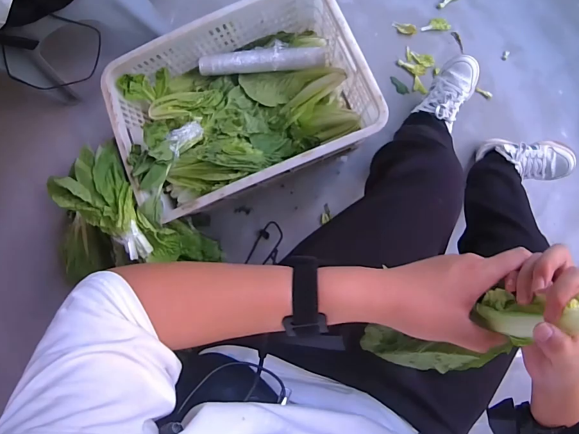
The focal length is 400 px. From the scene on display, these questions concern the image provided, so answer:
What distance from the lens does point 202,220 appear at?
3.470 feet

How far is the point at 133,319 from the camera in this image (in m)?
0.298

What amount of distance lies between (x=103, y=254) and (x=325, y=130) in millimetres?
685

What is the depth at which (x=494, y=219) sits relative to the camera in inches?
24.80

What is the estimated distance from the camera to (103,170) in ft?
2.458

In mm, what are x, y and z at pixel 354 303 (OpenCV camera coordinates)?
(52, 71, 315)

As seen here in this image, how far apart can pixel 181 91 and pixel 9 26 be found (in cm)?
45.2

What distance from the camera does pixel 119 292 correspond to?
303mm

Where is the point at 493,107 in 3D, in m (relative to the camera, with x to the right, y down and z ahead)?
(0.578, -0.295, 0.985)

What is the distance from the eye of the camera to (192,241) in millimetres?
801

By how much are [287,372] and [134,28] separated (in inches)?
32.75

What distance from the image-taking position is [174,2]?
3.301 feet

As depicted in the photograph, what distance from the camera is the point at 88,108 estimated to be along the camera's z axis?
1.064 m

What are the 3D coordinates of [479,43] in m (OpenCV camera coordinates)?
(0.551, -0.488, 0.971)

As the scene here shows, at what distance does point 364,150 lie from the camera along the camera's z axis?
3.343 ft

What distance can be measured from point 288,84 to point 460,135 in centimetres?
51.1
